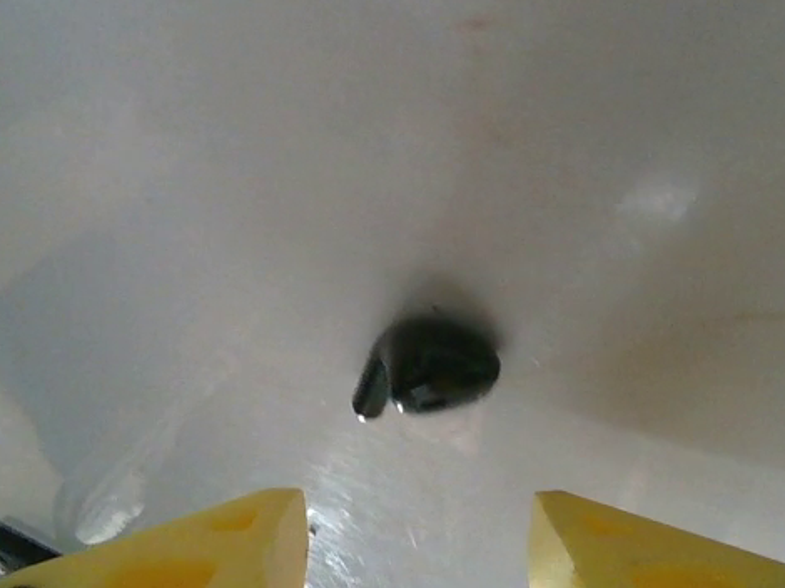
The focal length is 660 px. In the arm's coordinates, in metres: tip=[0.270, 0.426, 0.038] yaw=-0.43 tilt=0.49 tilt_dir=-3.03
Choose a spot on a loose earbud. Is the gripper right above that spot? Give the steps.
Loose earbud: at (430, 370)
Where the gripper would land: (474, 407)
Error right in the picture ~ -0.005 m
Error up in the picture ~ 0.016 m
Picture right, in the arm's axes = (cos(yaw), sin(yaw)) = (cos(-0.43), sin(-0.43)) = (0.909, -0.417)
Picture up, in the arm's axes = (-sin(yaw), cos(yaw)) = (0.417, 0.909)
Move = error right * picture right + error up * picture up = -0.005 * (0.909, -0.417) + 0.016 * (0.417, 0.909) = (0.002, 0.017) m
New position = tip + move = (0.270, 0.426) + (0.002, 0.017) = (0.272, 0.443) m
Distance to move = sqrt(0.002**2 + 0.017**2) = 0.017 m
Lined up (within 0.02 m)? 0.017 < 0.02, so yes
